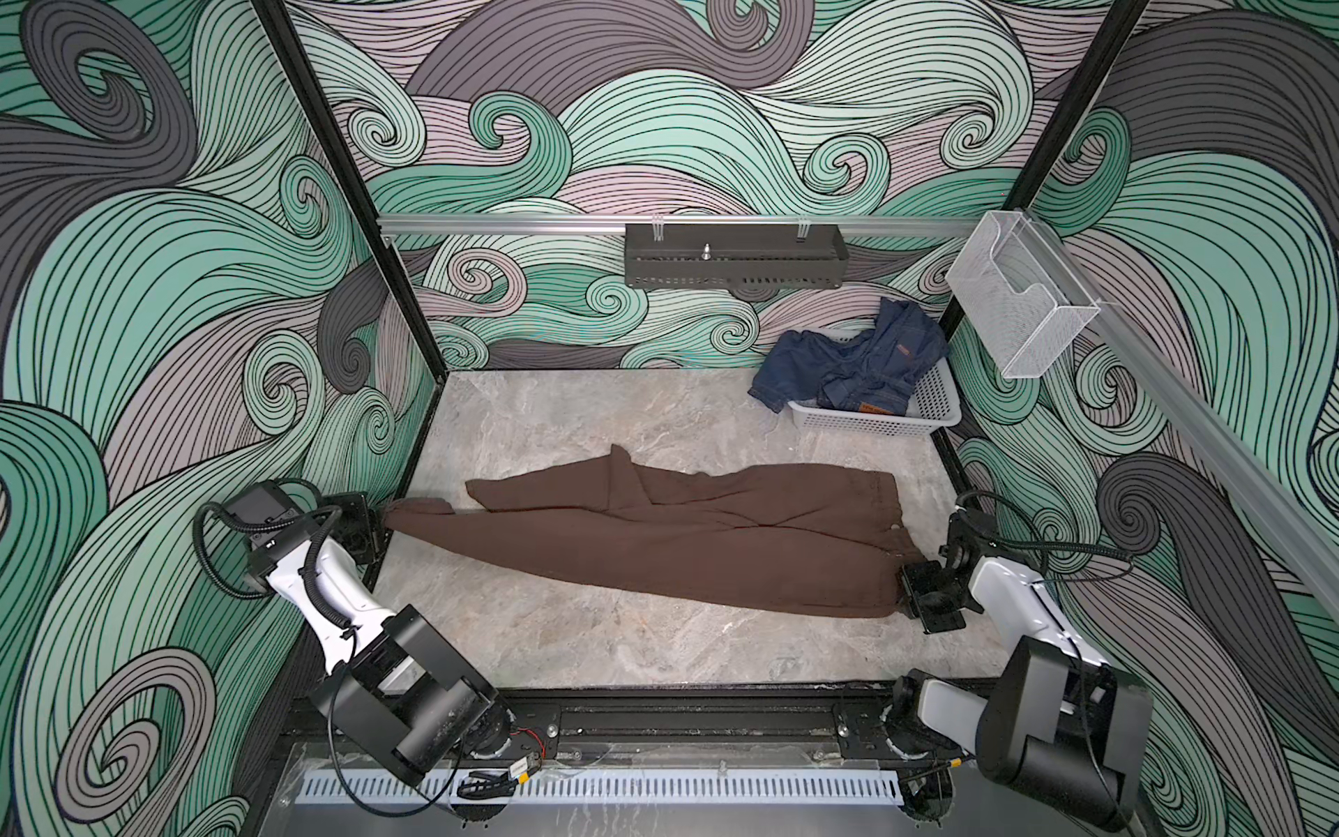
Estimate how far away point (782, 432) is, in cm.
113.1
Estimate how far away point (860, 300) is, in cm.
114.3
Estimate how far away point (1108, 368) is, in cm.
77.6
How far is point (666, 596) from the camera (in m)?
0.884
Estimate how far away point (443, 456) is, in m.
1.086
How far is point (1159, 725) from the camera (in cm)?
69.2
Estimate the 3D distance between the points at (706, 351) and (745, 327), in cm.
11.1
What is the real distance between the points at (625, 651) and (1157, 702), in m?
0.750
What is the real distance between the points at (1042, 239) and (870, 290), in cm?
32.3
